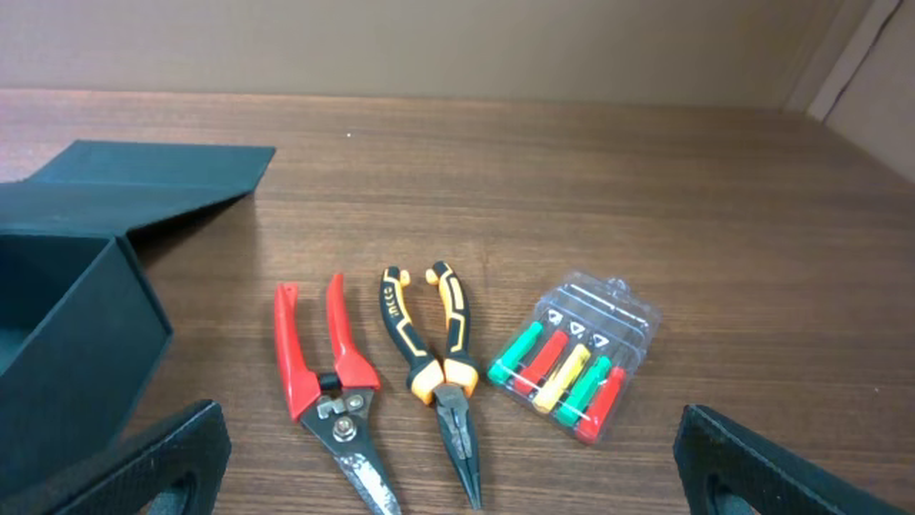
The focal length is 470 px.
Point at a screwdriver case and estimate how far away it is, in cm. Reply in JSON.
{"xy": [566, 364], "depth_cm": 27.8}
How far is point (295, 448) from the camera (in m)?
0.242
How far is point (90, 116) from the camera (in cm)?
50.4
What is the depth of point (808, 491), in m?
0.061
